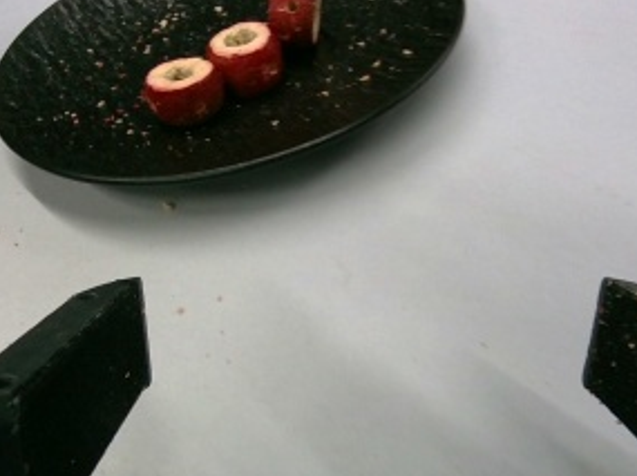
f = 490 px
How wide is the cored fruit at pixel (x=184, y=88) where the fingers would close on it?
Close to 2.9 centimeters.

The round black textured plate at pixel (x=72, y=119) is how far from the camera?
It's roughly 19.6 centimeters from the lens.

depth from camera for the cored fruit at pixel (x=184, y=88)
That's 17.4 centimeters.

